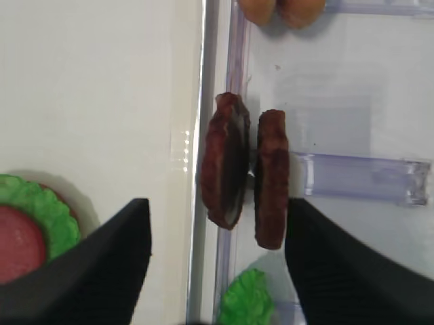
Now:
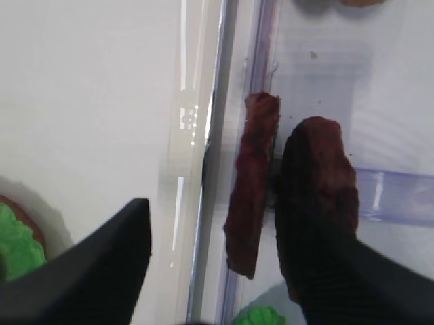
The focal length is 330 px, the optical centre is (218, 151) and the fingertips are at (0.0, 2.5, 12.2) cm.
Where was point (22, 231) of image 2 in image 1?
[62, 209]
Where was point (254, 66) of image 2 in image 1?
[232, 78]
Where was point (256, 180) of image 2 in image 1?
[217, 147]
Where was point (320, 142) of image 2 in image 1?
[266, 123]
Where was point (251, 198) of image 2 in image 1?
[214, 158]
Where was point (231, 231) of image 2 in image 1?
[203, 184]
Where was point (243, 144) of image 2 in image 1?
[210, 125]
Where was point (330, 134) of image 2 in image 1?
[274, 118]
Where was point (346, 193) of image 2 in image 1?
[279, 153]
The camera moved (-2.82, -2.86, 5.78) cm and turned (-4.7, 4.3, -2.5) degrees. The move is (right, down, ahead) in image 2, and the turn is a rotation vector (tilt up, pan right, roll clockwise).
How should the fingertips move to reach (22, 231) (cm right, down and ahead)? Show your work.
Same point in image 1: (62, 209)
Lens distortion: small
With the camera's turn undone = (62, 209) rotated by (4.7, -4.3, 2.5) degrees = (30, 176)
Shift in y = 176 - 231 = -55 px
Pixels from centre = 176 - 151 = 25 px
Depth = (focal length × move down - pixels from centre × move ahead) / shift = (330 × (-2.86) - 25 × 5.78) / (-55) = (-943.8 - 144.5) / (-55) = -1088.3 / (-55) = 19.8 cm
Right of the camera ≈ -11.6 cm
Down from the camera ≈ 4.7 cm
Offset = (right, down, depth) - fingertips = (-11.6, 4.7, 19.8) - (0.0, 2.5, 12.2) = (-11.6, 2.2, 7.6) cm
Between the fingers? no
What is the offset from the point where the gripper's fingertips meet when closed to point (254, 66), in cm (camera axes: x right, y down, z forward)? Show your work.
Same point in image 1: (232, 78)
Lens distortion: small
With the camera's turn undone = (232, 78) rotated by (4.7, -4.3, 2.5) degrees = (211, 49)
Shift in x = 211 - 254 = -43 px
Pixels from centre = 211 - 218 = -7 px
Depth = (focal length × move right - pixels from centre × move ahead) / shift = (330 × (-2.82) - (-7) × 5.78) / (-43) = (-930.6 - (-40.46)) / (-43) = -890.14 / (-43) = 20.7 cm
Right of the camera = (x - centre x) × depth / focal length = (254 - 218) × 20.7 / 330 = 2.3 cm
Down from the camera = (y - centre y) × depth / focal length = (66 - 151) × 20.7 / 330 = -5.3 cm
Offset = (right, down, depth) - fingertips = (2.3, -5.3, 20.7) - (0.0, 2.5, 12.2) = (2.3, -7.8, 8.5) cm
Between the fingers? no
